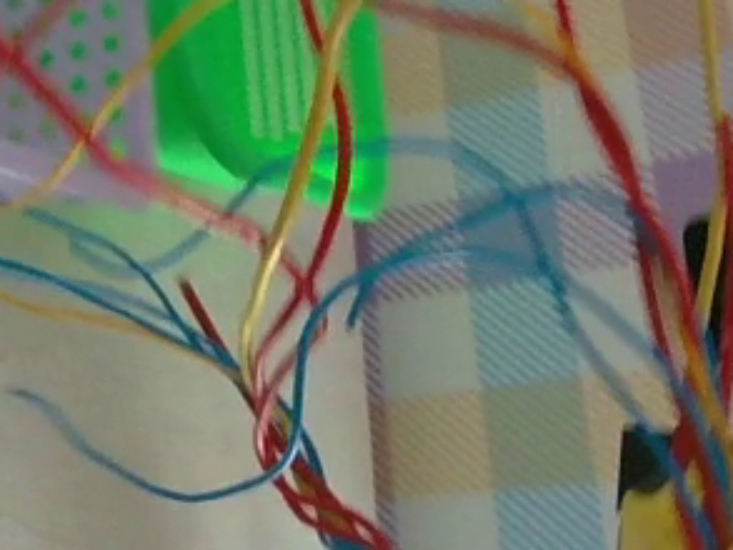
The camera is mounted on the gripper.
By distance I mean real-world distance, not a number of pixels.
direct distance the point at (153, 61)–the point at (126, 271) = 0.149 metres.
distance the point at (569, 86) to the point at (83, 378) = 0.583 metres.
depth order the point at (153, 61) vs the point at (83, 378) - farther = The point at (83, 378).
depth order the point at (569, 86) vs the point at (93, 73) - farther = The point at (569, 86).
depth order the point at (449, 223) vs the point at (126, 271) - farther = The point at (449, 223).
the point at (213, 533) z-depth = 0.546 metres.
